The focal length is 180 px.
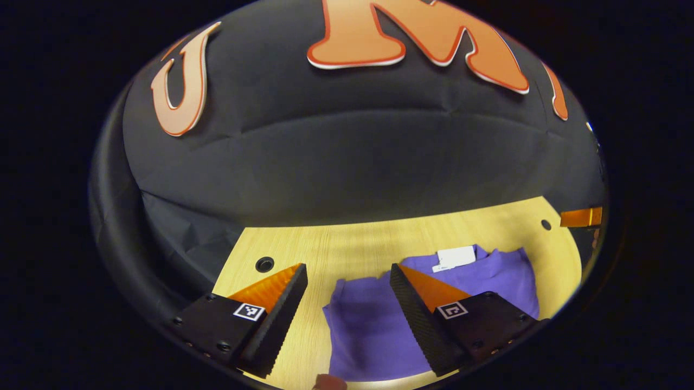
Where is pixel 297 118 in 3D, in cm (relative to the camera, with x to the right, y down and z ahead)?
(-7.6, -14.3, 23.4)

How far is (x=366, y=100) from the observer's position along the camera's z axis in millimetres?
213

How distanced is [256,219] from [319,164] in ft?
0.926

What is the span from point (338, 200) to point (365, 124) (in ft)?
0.641

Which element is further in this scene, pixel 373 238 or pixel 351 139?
pixel 373 238

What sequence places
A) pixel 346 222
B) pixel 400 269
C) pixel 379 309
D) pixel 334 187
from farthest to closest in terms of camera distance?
pixel 346 222
pixel 334 187
pixel 379 309
pixel 400 269

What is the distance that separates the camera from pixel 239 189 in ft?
1.165

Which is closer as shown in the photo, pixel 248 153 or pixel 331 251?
pixel 248 153

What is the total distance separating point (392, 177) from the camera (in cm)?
32.4

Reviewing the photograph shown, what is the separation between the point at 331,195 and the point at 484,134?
352 millimetres

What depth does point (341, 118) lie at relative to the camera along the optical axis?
238 millimetres

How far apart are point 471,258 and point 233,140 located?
1.846ft

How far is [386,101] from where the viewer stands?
0.696 ft

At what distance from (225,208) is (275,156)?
0.268 metres

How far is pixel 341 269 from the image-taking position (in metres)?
0.341

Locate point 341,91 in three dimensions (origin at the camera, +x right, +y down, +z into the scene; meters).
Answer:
(-0.007, -0.172, 0.200)

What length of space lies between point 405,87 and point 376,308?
0.415 meters

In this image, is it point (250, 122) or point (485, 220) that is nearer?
point (250, 122)

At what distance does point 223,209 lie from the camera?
1.349ft

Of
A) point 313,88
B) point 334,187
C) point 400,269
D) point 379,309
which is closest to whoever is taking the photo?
point 400,269

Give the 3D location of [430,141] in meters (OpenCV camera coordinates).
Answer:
(0.145, -0.114, 0.260)

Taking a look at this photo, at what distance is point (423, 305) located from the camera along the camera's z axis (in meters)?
0.075

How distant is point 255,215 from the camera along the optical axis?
17.01 inches
